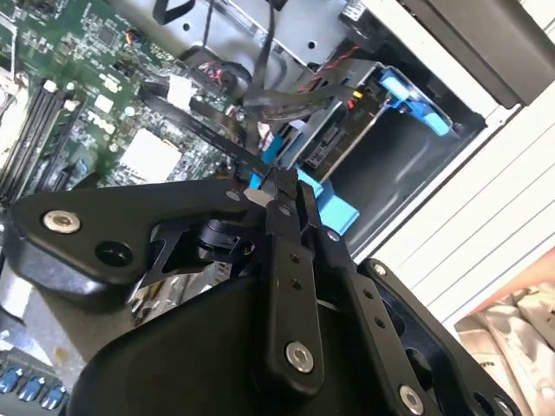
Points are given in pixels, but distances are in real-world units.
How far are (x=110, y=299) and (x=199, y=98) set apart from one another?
0.279 m

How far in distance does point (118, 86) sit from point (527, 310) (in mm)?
820

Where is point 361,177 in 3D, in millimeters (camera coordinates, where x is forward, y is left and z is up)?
(280, -69, 25)

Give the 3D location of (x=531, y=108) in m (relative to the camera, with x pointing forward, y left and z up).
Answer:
(0.349, -0.262, 0.102)

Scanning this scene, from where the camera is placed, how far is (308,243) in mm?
126

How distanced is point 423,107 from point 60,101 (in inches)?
11.54

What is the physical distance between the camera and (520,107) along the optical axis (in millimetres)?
177

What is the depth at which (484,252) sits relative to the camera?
0.420m

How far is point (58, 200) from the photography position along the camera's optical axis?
0.073 m

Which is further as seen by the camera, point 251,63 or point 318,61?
point 251,63

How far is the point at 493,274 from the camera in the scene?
436 millimetres

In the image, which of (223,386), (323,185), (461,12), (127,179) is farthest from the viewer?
(127,179)

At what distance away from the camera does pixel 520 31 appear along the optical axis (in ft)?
0.535

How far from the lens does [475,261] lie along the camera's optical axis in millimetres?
426

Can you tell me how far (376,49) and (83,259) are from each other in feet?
0.602

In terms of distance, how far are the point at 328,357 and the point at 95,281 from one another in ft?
0.167

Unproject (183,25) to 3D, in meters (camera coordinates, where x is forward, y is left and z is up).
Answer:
(0.301, 0.083, 0.161)

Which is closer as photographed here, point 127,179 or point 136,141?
point 136,141

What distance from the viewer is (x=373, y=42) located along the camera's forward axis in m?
0.187

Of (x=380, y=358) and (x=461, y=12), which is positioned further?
(x=461, y=12)

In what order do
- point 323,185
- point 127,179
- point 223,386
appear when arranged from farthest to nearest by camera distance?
point 127,179 > point 323,185 > point 223,386

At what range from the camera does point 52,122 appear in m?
0.293

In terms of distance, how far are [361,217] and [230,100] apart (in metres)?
0.165
